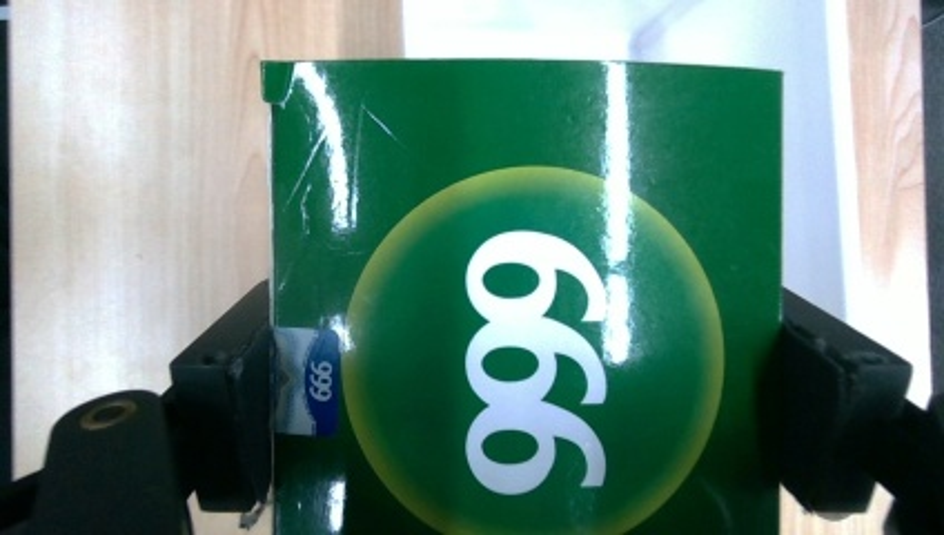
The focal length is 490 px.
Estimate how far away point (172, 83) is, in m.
0.28
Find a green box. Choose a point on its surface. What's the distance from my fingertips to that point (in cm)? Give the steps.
Where the fingertips would meet: at (509, 295), depth ≈ 11.2 cm
Green box: at (526, 206), depth ≈ 7.3 cm
Ahead = object depth - fingertip depth = 7.3 - 11.2 = -3.9 cm
Right of the fingertips ≈ -0.1 cm
Down from the fingertips ≈ -1.6 cm
Distance = sqrt(ahead^2 + right^2 + down^2) = sqrt((-3.9)^2 + (-0.1)^2 + (-1.6)^2) = 4.2 cm
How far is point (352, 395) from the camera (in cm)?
7.4
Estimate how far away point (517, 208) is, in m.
0.07
